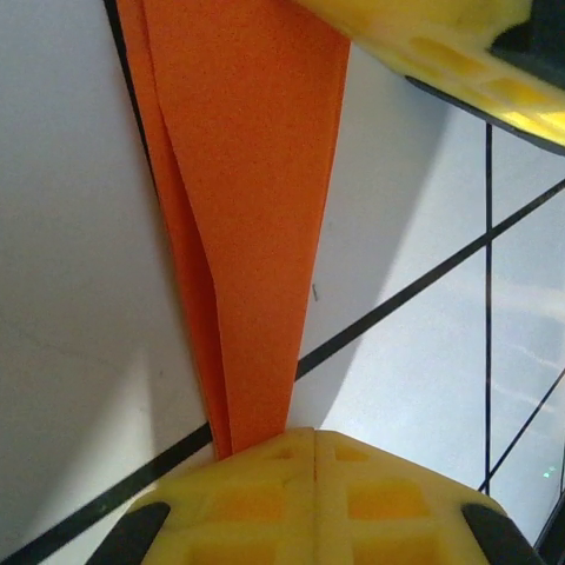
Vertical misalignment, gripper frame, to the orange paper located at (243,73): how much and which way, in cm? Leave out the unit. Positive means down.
-7.0
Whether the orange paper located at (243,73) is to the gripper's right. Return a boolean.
false
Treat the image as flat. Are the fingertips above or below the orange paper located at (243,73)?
below
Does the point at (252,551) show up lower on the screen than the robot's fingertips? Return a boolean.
true
